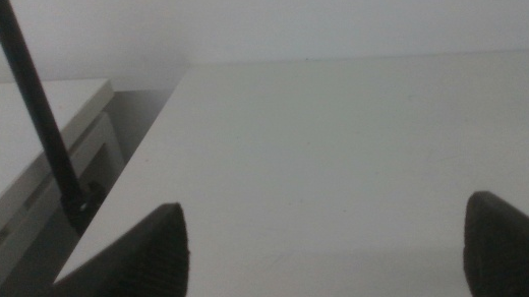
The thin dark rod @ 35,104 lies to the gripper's left.
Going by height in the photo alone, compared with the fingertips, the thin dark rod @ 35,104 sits higher.
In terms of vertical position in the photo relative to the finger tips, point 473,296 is further down.
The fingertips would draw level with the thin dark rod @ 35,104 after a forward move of 30.5 centimeters.
